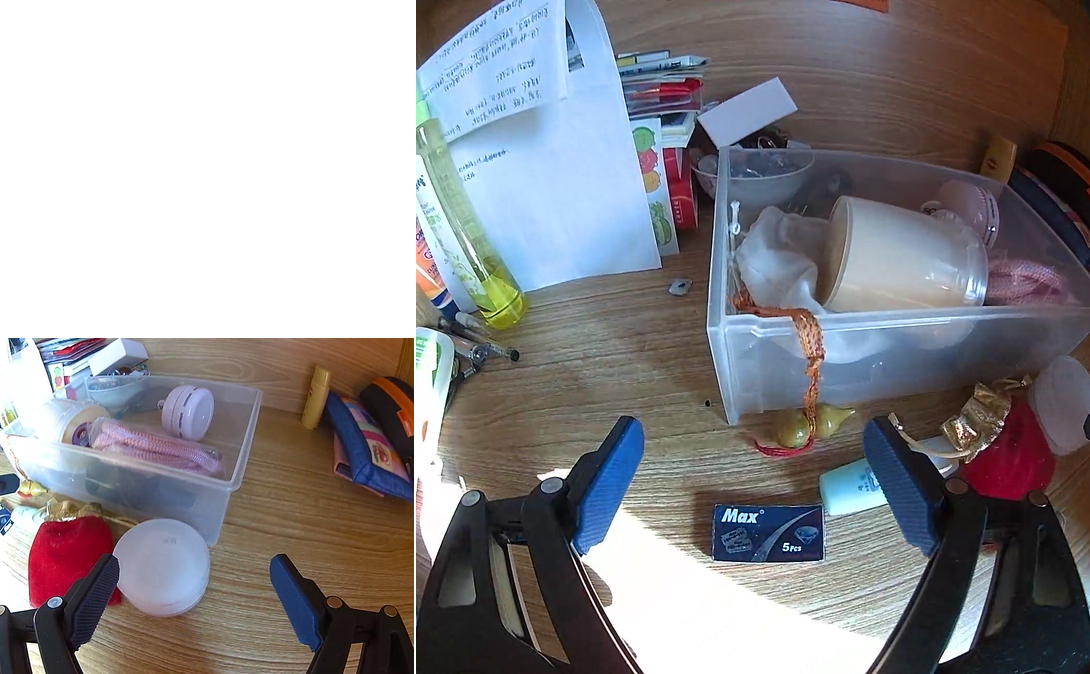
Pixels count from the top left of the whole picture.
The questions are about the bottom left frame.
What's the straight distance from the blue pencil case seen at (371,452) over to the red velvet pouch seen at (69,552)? 29.1 cm
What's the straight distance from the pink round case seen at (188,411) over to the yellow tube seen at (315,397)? 20.7 cm
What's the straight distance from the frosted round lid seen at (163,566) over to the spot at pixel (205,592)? 4.2 cm
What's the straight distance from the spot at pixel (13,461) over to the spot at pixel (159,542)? 21.0 cm
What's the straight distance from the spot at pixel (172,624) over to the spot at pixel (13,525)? 19.9 cm
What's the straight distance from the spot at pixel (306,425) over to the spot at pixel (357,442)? 13.1 cm
